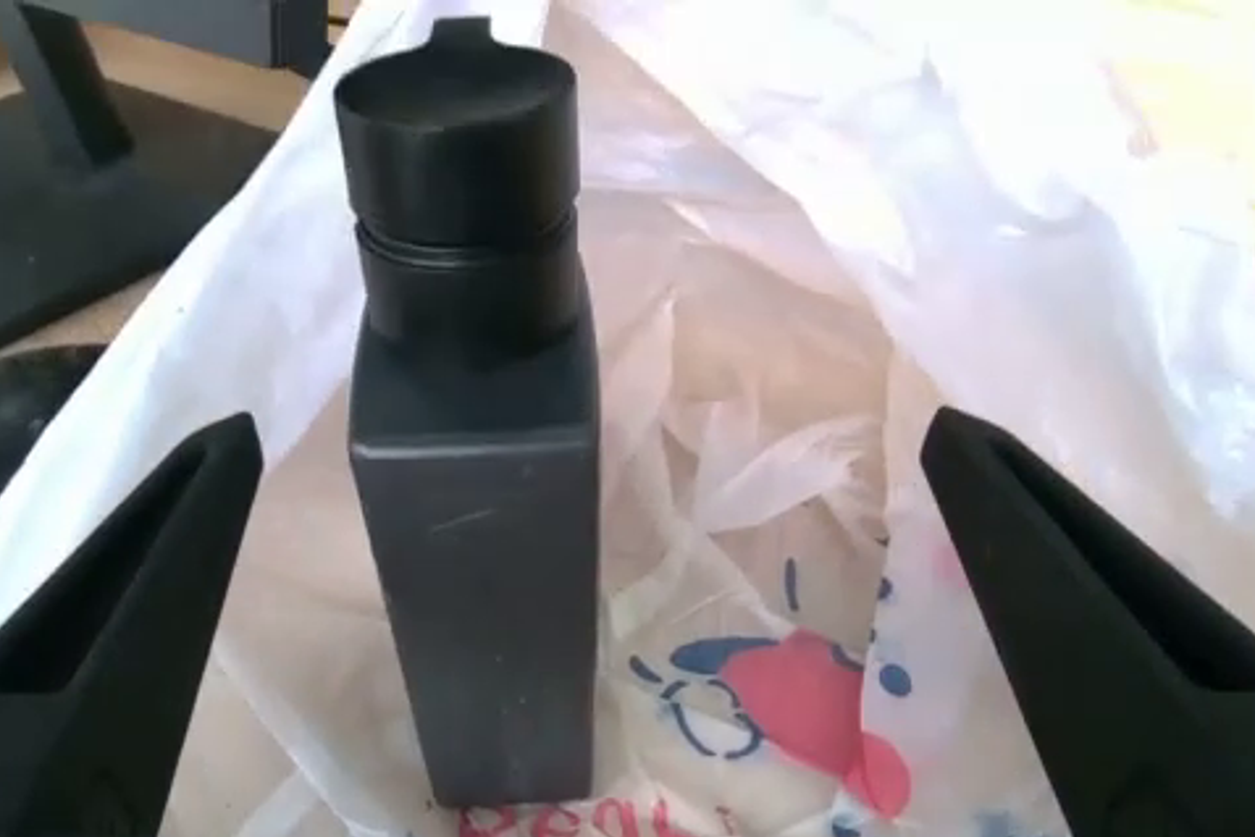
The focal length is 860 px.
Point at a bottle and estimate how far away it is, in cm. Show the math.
Position in the image: (473, 499)
Endpoints: (351, 417), (597, 406)
Span in pixels = sqrt((597 - 351)**2 + (417 - 406)**2) = 246 px
True span ~ 3.2 cm
Depth = focal length * true span / span in pixels = 860 * 3.2 / 246 = 11.2 cm
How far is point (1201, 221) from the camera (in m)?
0.14
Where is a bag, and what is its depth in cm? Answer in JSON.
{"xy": [959, 263], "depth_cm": 17.4}
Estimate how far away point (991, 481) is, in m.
0.10
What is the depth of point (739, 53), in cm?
17.1
